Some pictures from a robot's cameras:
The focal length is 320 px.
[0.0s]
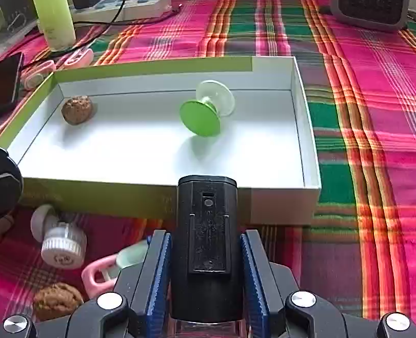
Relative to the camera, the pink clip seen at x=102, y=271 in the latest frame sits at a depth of 15.5 cm.
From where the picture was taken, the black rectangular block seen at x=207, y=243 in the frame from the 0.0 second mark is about 10.8 cm away.
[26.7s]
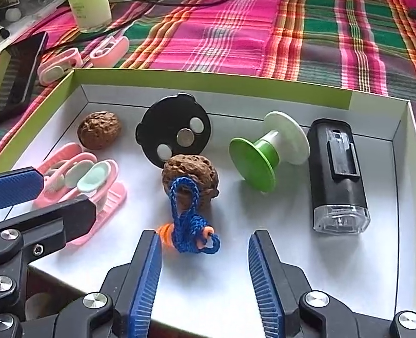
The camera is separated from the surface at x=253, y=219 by 16.3 cm.
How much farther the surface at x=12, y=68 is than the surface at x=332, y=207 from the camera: 16.1 cm.
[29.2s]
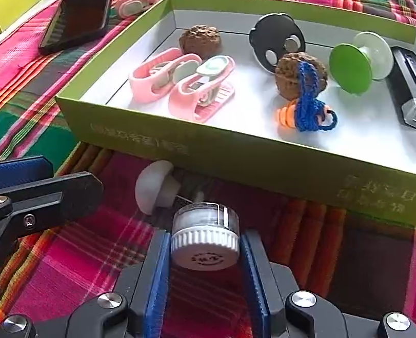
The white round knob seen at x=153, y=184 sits 13.3 cm from the camera.
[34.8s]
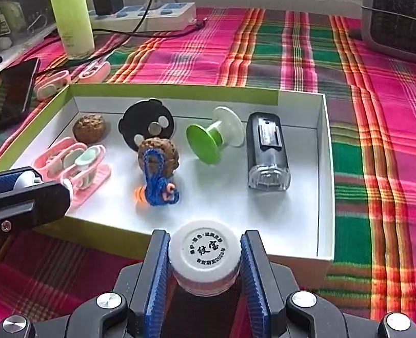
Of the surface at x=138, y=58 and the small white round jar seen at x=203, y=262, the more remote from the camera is the surface at x=138, y=58.
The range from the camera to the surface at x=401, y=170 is 21.6 cm.
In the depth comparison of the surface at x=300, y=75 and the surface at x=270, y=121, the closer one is the surface at x=270, y=121.
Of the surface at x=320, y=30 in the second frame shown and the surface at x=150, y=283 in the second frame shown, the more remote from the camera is the surface at x=320, y=30 in the second frame shown.
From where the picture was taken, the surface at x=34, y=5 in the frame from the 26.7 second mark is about 47.4 cm away.
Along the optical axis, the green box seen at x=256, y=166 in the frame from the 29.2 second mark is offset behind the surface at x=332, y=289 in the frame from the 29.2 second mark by 2.0 cm.
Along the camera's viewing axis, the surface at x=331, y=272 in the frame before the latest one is 12.2 cm out.
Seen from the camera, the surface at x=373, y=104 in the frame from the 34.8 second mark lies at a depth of 27.7 cm.
